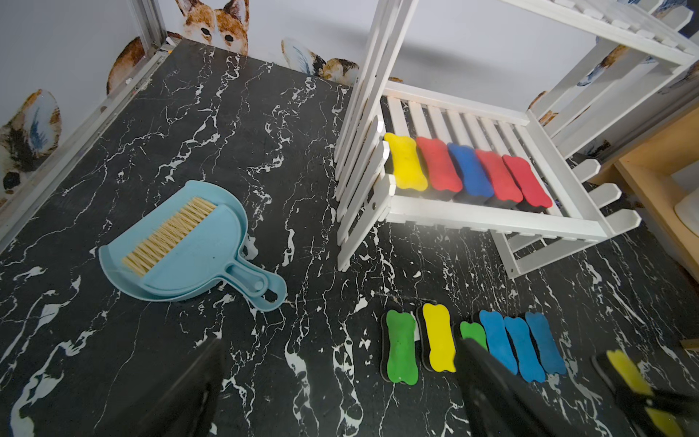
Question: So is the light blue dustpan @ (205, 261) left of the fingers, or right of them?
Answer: left

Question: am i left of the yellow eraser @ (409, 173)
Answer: yes

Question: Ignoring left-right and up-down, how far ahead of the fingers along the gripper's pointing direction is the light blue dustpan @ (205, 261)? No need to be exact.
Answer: ~0.16 m

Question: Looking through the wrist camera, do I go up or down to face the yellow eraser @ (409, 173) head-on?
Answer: up

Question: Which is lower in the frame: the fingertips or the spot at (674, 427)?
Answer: the spot at (674, 427)

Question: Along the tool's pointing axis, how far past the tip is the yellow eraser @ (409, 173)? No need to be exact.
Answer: ~0.16 m

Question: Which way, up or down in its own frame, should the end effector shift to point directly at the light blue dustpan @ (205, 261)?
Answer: down

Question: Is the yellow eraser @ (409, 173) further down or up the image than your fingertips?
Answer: up

